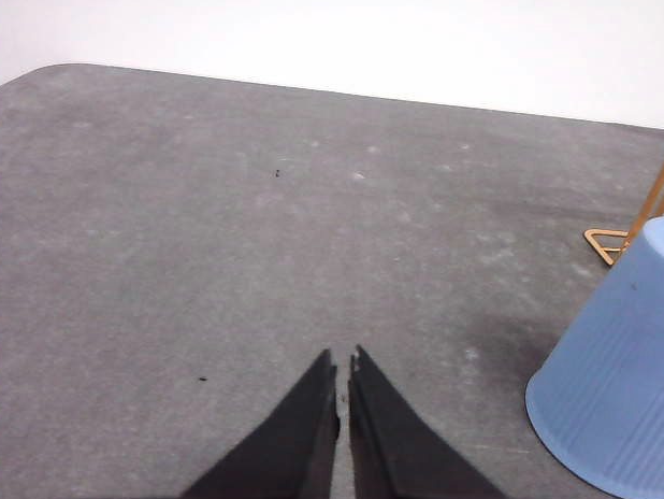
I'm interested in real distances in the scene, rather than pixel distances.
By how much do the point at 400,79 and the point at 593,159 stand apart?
27.6 centimetres

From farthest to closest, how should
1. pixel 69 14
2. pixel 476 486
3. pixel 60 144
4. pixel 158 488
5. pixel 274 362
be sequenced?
pixel 69 14 → pixel 60 144 → pixel 274 362 → pixel 158 488 → pixel 476 486

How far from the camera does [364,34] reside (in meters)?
0.66

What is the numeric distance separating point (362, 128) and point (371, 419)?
0.53 meters

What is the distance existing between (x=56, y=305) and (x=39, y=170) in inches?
7.49

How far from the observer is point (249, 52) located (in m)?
0.68

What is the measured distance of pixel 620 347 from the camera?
20.2 centimetres

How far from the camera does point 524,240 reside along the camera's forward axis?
40.2 centimetres

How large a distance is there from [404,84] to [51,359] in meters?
0.58

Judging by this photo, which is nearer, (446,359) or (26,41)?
(446,359)

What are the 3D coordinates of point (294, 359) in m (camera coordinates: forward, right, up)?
(0.270, -0.020, -0.061)

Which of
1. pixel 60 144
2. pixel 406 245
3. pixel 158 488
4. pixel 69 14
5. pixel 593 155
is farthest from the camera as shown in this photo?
pixel 69 14

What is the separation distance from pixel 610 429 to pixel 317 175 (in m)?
0.33

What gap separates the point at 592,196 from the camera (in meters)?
0.49

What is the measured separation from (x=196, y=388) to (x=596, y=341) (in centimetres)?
19.0

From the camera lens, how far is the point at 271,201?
416mm

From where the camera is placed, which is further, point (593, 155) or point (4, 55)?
point (4, 55)

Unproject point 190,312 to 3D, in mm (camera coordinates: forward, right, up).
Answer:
(293, -84, -37)

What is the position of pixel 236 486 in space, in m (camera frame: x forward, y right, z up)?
(0.071, -0.014, -0.034)

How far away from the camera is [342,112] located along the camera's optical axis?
63.3 cm

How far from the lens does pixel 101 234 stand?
353 mm

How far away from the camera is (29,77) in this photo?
0.63 meters

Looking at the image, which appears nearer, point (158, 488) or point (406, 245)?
point (158, 488)
